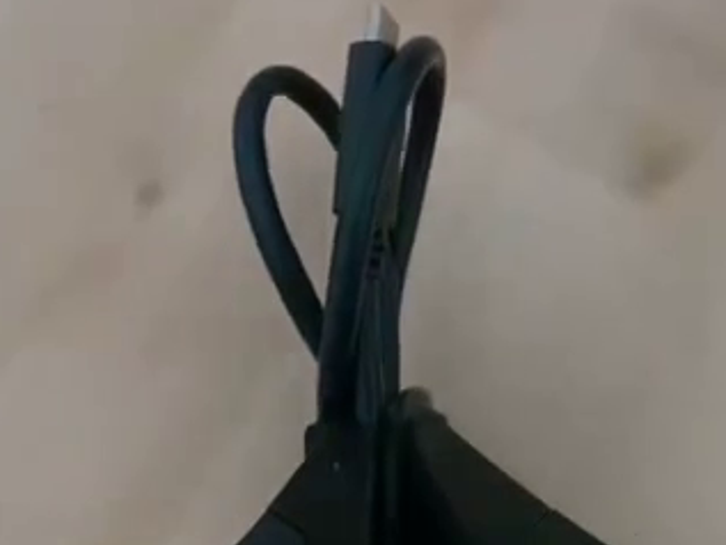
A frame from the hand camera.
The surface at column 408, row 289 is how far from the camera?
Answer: 134 mm
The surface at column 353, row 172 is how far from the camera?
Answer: 111 mm
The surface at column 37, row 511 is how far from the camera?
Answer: 123 mm
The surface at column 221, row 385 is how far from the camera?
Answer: 129 mm
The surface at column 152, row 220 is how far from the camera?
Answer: 136 mm
